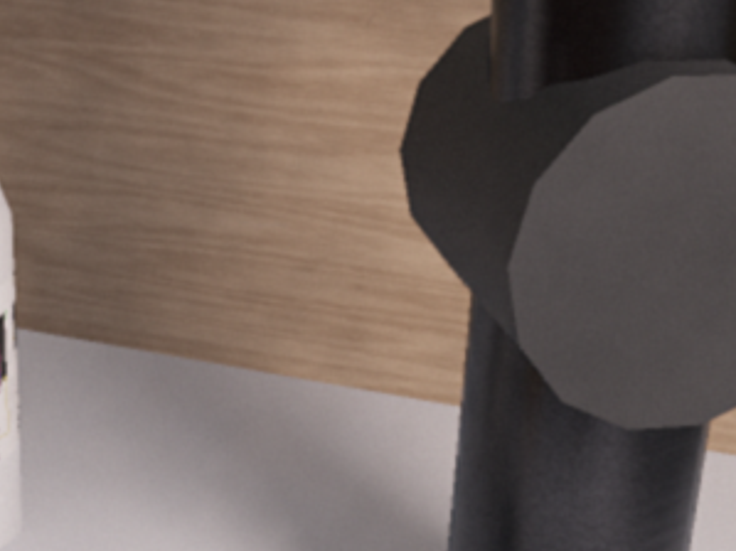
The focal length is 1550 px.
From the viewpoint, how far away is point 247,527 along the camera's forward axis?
0.666m

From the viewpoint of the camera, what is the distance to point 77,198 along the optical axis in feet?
3.229

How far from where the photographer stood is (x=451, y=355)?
94.4 cm

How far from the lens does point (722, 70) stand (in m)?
0.419

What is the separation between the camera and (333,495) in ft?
2.291

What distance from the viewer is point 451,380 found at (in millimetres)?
949

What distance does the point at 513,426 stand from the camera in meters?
0.476
